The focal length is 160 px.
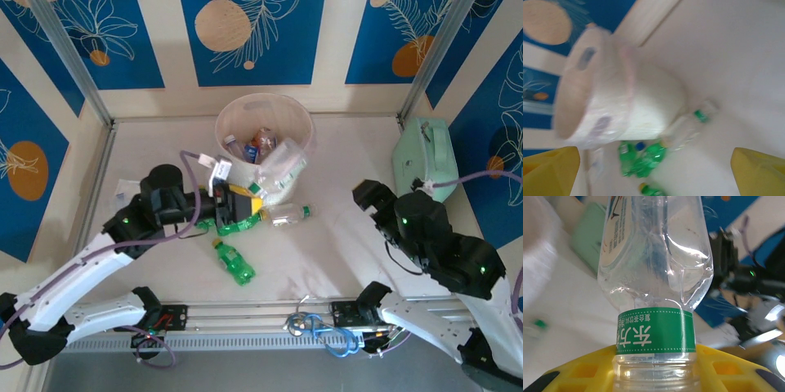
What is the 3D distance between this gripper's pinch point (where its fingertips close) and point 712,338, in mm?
443

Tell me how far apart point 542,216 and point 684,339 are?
0.248 metres

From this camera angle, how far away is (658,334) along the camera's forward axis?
7.0 cm

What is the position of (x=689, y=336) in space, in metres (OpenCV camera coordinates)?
(0.017, 0.020, 0.076)

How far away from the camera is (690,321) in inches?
3.19

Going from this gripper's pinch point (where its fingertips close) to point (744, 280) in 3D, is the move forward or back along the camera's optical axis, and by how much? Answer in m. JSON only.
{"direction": "forward", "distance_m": 0.188}

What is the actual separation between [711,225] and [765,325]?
0.388 m

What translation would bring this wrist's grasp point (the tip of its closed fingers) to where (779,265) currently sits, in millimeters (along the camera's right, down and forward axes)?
(199, -80, 163)

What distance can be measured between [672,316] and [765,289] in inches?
11.18

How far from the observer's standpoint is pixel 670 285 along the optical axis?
0.081 meters

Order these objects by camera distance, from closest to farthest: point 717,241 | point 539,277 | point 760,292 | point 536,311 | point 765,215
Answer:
point 539,277 → point 717,241 → point 760,292 → point 536,311 → point 765,215

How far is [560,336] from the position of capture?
42.5cm

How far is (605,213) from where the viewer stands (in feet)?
1.801

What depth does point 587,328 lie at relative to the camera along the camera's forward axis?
489 mm

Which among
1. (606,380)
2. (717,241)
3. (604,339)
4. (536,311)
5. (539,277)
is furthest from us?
(604,339)

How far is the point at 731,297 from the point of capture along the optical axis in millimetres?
614

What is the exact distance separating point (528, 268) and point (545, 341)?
0.304 meters

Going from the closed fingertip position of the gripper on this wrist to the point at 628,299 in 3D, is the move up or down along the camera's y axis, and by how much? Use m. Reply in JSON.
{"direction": "up", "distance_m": 0.032}

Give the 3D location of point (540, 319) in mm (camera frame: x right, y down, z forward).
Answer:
(-285, 66, 399)

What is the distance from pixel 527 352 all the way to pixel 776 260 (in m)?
0.525

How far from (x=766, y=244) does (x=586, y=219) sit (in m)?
0.660

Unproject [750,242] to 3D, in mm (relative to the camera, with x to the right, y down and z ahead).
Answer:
(353, -188, 585)

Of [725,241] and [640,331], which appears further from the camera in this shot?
[725,241]

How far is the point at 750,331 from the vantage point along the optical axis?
0.487 metres

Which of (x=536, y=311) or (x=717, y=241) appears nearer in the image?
(x=717, y=241)

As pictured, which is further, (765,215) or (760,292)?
(765,215)

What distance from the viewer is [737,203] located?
54.9 centimetres
